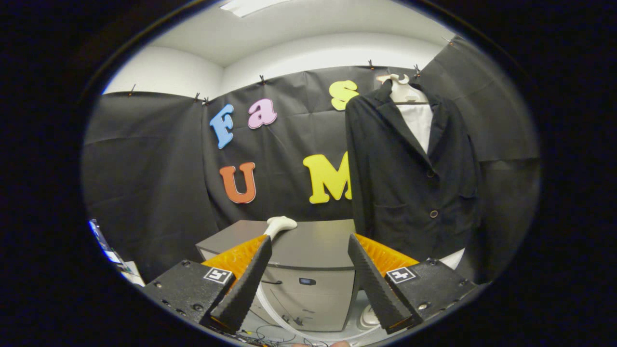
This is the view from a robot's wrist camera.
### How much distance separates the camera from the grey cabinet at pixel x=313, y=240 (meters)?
0.45

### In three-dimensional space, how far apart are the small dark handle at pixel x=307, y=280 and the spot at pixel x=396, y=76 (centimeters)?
79

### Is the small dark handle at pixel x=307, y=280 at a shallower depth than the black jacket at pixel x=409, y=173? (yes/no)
yes

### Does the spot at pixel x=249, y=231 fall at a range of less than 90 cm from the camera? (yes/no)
yes

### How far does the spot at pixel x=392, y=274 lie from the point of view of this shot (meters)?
0.06

